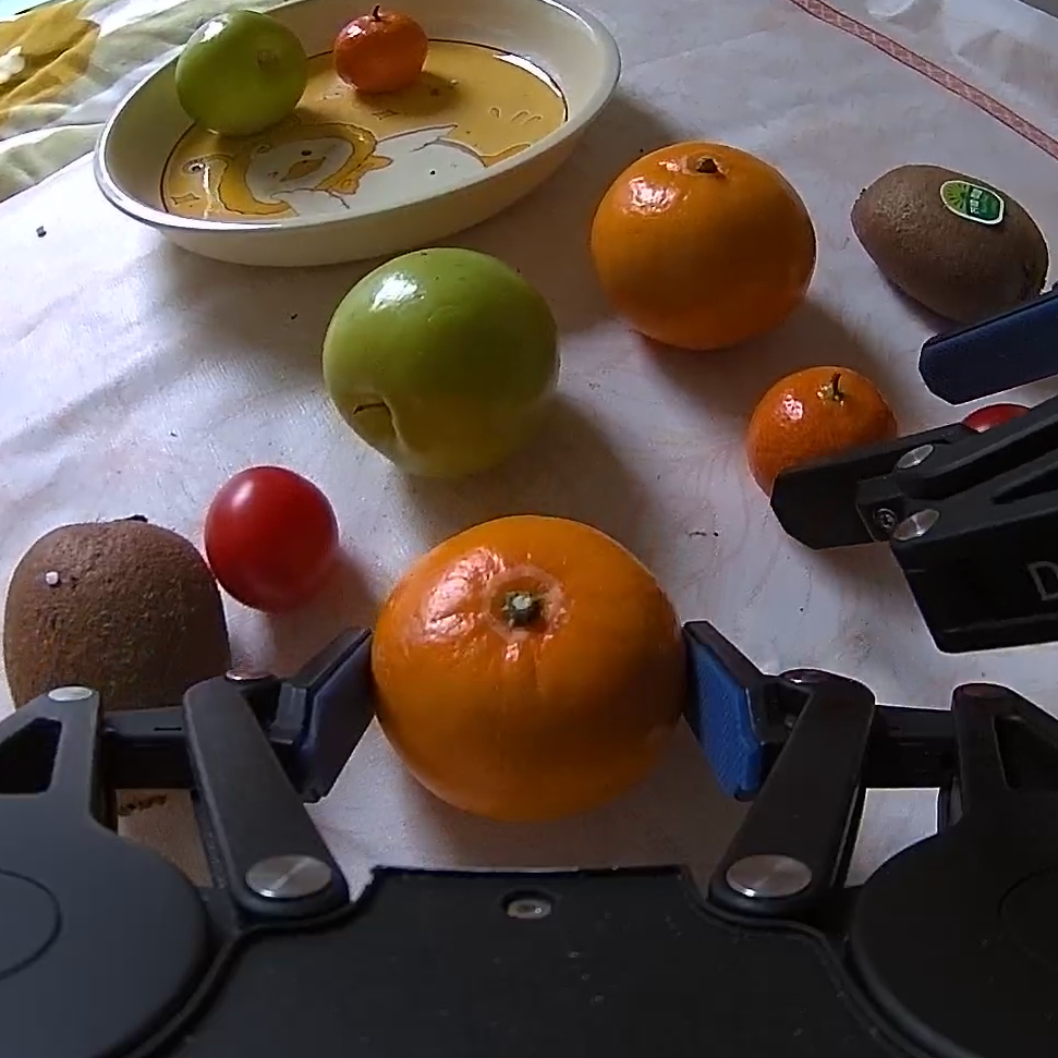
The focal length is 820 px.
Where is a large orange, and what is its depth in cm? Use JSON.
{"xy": [526, 663], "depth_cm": 12.3}
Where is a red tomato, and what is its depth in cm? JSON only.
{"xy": [270, 537], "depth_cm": 17.2}
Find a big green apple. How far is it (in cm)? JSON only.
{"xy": [439, 357], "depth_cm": 17.7}
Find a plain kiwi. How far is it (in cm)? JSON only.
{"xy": [112, 613], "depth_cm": 14.3}
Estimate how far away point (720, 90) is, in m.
0.321
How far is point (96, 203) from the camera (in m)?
0.299
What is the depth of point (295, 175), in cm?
28.4
